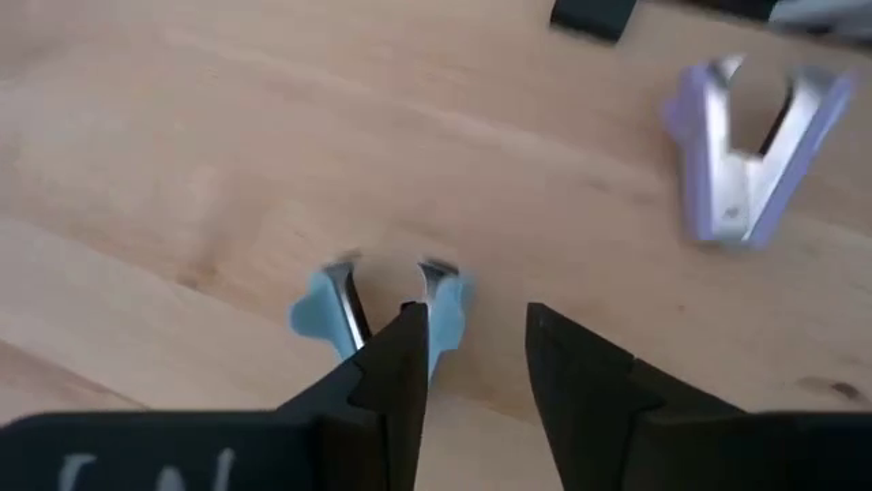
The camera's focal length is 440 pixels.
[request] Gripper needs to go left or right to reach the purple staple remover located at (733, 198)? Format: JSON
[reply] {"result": "right"}
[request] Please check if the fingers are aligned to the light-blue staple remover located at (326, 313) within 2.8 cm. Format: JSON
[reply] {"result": false}
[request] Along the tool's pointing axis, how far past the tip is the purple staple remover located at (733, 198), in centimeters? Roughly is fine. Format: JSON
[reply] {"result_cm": 3}
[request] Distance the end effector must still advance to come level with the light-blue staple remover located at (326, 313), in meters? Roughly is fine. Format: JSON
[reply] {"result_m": 0.02}
